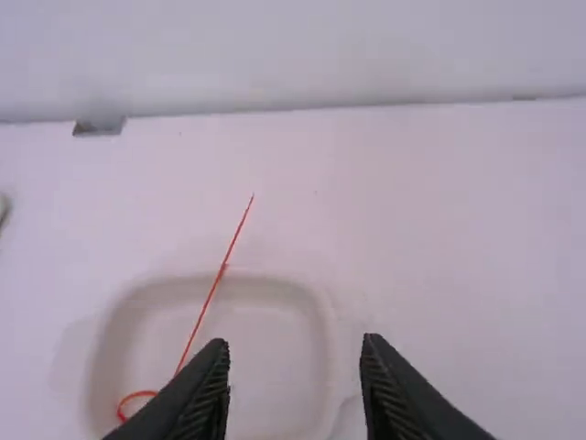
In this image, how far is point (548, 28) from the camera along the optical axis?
0.42m

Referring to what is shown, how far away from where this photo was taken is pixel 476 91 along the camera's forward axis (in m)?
0.48

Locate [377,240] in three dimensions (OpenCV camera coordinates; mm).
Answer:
(86, 17, 369)

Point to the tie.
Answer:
[217,280]

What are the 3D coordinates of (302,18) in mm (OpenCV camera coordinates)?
(9, -232, 403)

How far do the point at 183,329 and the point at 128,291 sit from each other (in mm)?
58

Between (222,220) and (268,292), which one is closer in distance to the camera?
(268,292)

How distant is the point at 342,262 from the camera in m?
0.36

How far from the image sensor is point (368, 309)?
0.33m

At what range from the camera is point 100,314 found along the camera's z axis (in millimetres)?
289

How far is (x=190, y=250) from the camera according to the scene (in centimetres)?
36.8

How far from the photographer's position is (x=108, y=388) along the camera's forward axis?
0.911ft

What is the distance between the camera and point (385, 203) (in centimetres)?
39.5

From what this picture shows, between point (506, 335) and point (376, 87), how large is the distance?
0.33 metres

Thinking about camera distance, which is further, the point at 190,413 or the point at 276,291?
the point at 276,291

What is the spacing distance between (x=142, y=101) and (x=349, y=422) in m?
0.45

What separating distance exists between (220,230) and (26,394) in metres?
0.21

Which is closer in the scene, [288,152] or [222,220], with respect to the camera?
[222,220]
